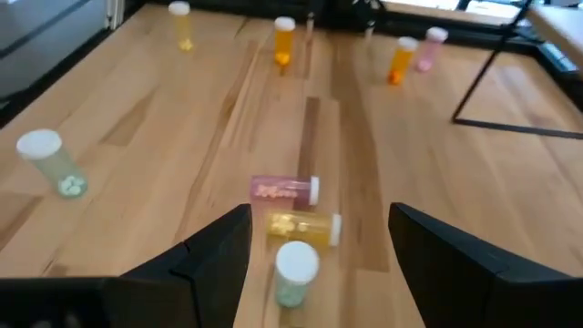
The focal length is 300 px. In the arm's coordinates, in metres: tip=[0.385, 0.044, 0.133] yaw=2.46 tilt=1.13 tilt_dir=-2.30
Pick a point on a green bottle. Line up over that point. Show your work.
Green bottle: at (293, 271)
Going straight down, the gripper lands at: (293, 326)
Gap right in the picture ≈ -0.006 m
Gap up in the picture ≈ 0.013 m
Picture right, in the arm's axes = (cos(yaw), sin(yaw)) = (cos(2.46), sin(2.46)) = (-0.777, 0.630)
Picture up, in the arm's axes = (-sin(yaw), cos(yaw)) = (-0.630, -0.777)
Move = gap right × picture right + gap up × picture up = -0.006 × (-0.777, 0.630) + 0.013 × (-0.630, -0.777) = (-0.004, -0.014) m
Goal = tip + move = (0.385, 0.044) + (-0.004, -0.014) = (0.381, 0.030) m
Distance to move = √((-0.004)² + (-0.014)²) = 0.015 m
Lined up before moving (within 0.02 m)? 0.015 < 0.02, so yes
